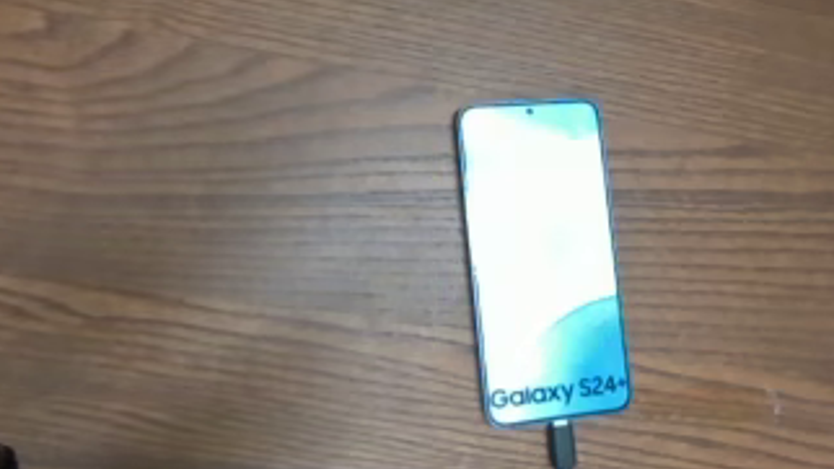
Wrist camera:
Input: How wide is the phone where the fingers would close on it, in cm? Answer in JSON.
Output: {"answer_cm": 7.6}
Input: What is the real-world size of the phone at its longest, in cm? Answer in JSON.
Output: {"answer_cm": 15.7}
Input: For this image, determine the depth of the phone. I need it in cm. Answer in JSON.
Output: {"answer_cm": 42.2}
